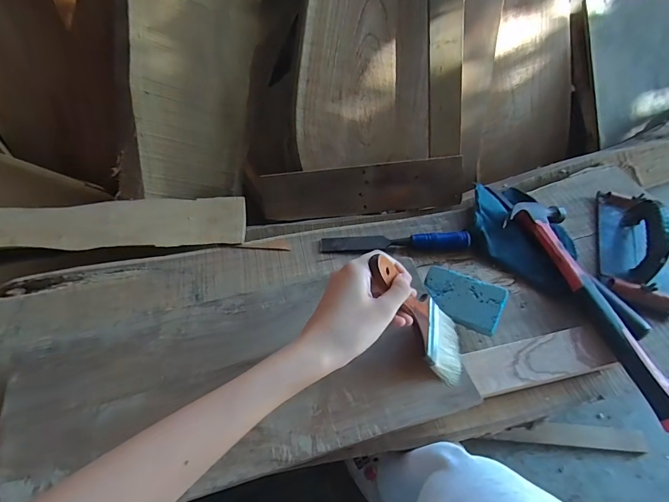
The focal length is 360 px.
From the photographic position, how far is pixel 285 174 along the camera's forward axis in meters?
0.606

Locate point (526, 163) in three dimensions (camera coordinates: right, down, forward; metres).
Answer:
(0.422, -0.192, 0.798)

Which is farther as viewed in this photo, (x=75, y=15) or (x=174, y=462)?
(x=75, y=15)

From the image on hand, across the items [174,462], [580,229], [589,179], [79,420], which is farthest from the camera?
[589,179]

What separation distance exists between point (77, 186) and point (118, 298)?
8.79 inches

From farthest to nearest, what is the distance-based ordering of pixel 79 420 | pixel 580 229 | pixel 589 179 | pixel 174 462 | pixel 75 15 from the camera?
pixel 589 179 → pixel 580 229 → pixel 75 15 → pixel 79 420 → pixel 174 462

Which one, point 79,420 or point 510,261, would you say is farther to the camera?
point 510,261

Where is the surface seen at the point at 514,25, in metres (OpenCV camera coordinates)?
(0.349, -0.438, 0.705)

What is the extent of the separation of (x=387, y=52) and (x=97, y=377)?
60.0cm

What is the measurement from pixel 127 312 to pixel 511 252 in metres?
0.548

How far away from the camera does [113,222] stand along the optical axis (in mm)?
552

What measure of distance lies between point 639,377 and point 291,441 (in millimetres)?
388

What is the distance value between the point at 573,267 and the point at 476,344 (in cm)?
17.5

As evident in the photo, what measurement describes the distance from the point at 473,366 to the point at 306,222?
13.43 inches

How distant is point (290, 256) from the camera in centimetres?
53.8

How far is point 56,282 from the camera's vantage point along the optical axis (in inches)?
19.77

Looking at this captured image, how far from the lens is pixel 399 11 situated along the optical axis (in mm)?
567

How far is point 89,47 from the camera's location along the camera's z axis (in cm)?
52.4

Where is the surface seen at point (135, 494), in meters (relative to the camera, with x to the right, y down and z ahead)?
(-0.109, 0.134, 0.199)

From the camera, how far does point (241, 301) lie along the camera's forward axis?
44.7 cm

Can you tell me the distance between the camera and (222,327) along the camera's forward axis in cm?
42.4

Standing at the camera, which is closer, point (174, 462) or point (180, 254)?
point (174, 462)

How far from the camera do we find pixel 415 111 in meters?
0.619
